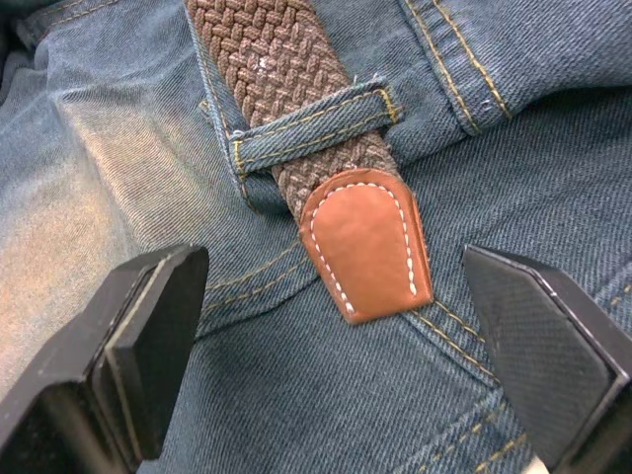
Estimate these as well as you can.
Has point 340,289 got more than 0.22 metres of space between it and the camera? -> no
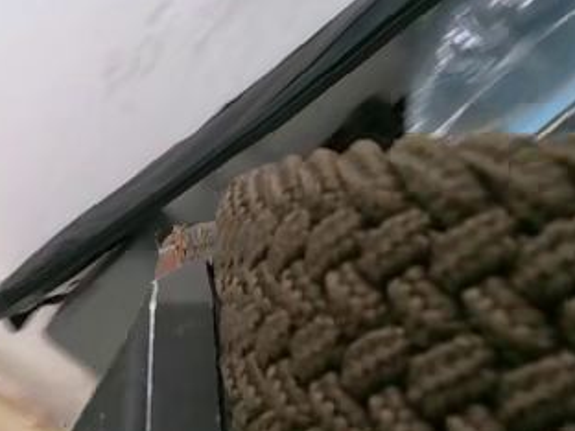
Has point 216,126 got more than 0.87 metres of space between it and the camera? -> no
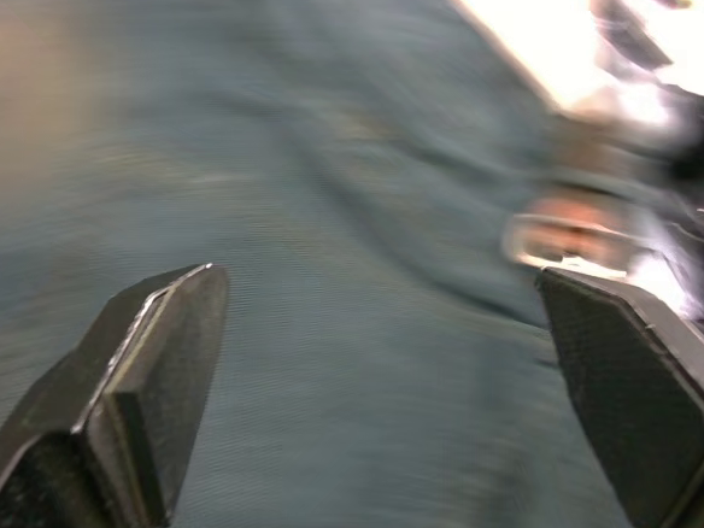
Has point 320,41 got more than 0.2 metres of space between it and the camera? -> yes
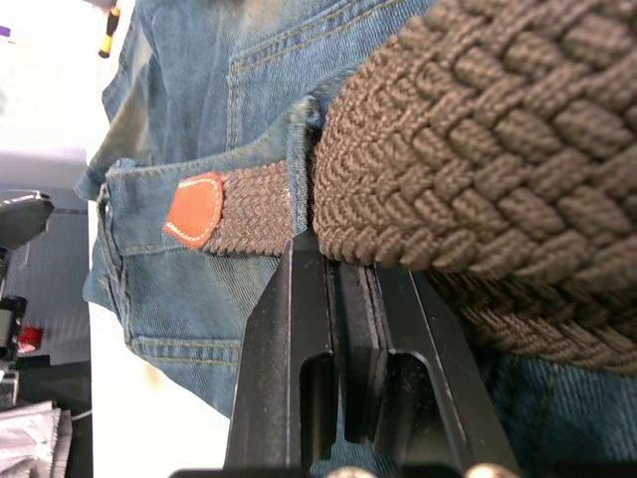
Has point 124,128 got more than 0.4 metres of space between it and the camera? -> no
